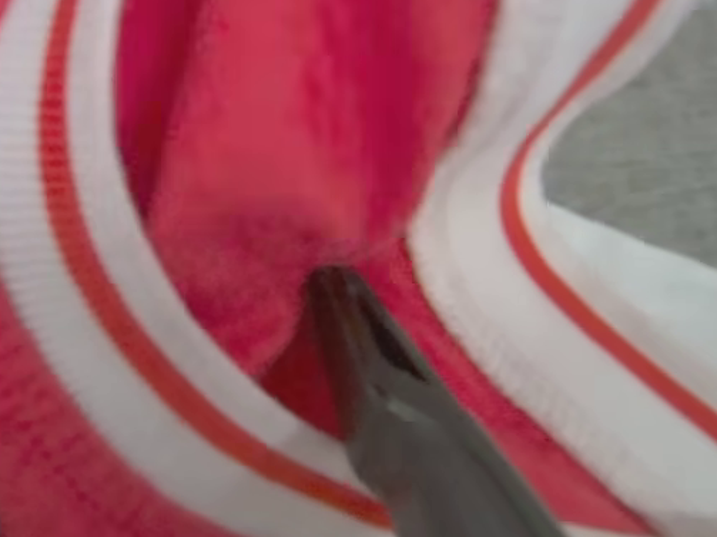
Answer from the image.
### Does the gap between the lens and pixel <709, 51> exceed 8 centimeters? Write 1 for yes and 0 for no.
1

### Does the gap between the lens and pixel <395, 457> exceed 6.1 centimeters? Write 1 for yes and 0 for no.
1

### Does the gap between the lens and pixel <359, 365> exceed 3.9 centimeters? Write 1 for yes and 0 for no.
1

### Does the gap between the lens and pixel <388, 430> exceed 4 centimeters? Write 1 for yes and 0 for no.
1

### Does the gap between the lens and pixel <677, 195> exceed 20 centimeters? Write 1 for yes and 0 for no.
0

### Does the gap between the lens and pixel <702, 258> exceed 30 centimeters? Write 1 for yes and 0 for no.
0

